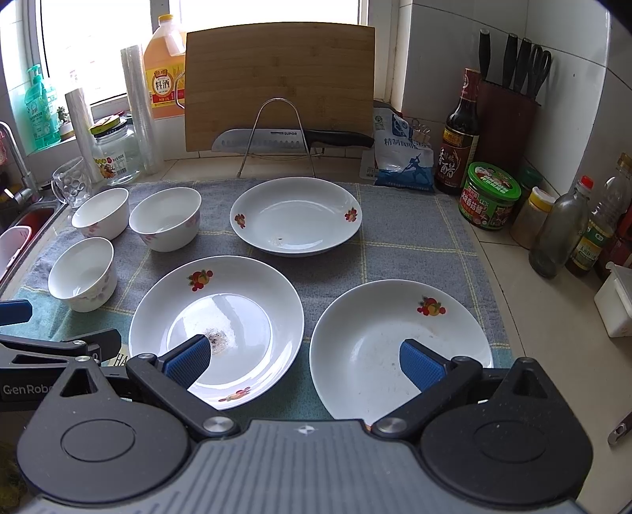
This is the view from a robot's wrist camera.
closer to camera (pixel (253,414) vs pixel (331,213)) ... Pixel (253,414).
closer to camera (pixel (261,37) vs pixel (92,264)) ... Pixel (92,264).
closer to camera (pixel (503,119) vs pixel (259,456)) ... Pixel (259,456).
